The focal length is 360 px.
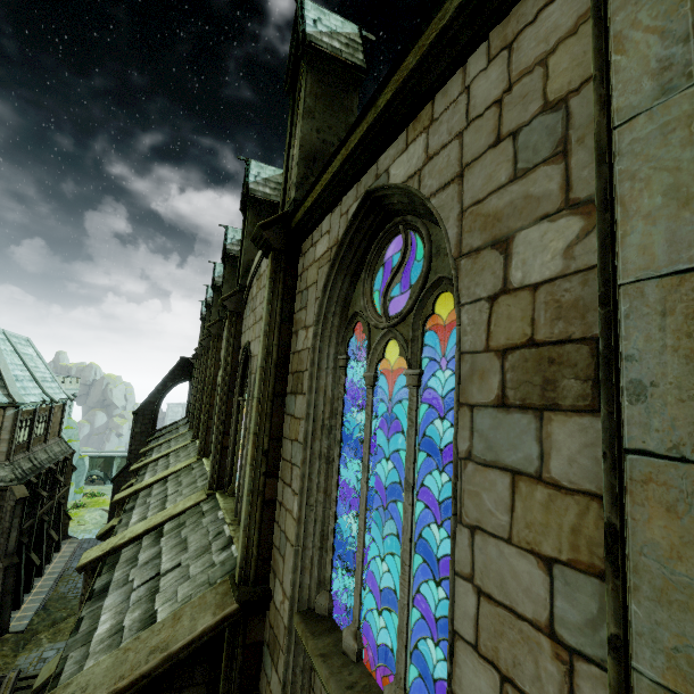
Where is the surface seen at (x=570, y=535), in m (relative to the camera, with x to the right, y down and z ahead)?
(1.08, 0.91, 1.76)

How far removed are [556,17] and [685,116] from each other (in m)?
1.69

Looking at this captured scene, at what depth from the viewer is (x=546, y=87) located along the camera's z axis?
2.21 meters

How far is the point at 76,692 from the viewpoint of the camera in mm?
5003

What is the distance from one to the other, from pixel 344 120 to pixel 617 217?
7110 millimetres

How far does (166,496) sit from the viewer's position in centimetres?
1303

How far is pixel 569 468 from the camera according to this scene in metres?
1.81

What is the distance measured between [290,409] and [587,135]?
5.24m

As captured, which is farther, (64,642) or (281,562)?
(64,642)

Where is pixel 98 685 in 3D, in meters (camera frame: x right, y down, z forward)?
(-3.41, 4.64, 4.97)

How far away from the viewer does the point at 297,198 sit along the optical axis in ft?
21.1

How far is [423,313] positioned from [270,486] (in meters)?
4.21

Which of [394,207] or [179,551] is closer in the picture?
[394,207]

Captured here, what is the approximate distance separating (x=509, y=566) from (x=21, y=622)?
121ft

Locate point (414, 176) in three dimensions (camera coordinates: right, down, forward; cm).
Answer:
(64, -162, 346)

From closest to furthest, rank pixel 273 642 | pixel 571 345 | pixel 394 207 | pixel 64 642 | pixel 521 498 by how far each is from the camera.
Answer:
pixel 571 345, pixel 521 498, pixel 394 207, pixel 273 642, pixel 64 642

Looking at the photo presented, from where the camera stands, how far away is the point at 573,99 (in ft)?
6.66

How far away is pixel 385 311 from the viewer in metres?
4.48

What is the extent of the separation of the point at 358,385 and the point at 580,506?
4121mm

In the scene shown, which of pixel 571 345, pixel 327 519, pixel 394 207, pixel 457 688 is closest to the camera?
pixel 571 345

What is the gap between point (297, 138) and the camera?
676 cm

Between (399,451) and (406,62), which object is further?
(399,451)

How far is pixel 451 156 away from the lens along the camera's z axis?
298cm
